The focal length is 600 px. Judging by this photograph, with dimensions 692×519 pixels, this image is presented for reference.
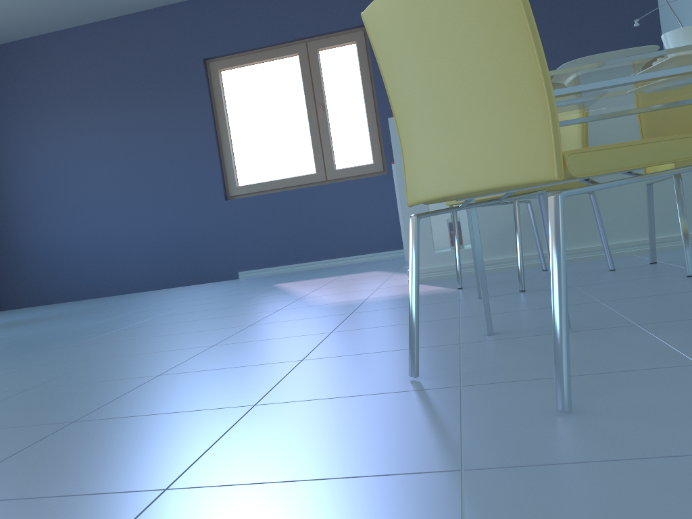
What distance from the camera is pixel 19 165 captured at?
5.71 m

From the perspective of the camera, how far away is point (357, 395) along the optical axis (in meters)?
1.10

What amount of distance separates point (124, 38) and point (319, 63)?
182 cm

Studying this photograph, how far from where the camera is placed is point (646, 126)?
2.22m

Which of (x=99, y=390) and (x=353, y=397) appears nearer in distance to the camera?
(x=353, y=397)

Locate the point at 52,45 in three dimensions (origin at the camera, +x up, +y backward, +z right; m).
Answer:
(1.98, -5.55, -2.72)

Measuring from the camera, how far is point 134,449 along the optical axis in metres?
0.98

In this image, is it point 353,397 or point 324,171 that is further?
point 324,171

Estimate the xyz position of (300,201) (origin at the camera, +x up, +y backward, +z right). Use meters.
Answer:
(0.50, -5.23, -0.40)

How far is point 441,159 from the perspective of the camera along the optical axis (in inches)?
40.8

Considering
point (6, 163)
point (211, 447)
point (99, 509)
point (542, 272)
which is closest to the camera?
point (99, 509)

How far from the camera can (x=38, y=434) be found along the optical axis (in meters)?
1.15

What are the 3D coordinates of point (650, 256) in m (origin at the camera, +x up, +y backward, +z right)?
(0.01, -2.30, 1.17)

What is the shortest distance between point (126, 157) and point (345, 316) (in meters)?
4.10

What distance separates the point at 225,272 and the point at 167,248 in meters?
0.60

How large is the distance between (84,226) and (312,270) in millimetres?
2297

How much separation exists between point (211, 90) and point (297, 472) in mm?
5054

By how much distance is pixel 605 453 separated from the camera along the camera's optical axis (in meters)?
0.70

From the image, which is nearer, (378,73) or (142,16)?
(378,73)

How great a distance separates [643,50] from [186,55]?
468 centimetres

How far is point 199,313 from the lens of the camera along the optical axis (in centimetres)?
296

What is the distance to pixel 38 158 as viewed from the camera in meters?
5.67

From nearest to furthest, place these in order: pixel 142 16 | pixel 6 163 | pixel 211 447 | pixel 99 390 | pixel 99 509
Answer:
pixel 99 509
pixel 211 447
pixel 99 390
pixel 142 16
pixel 6 163
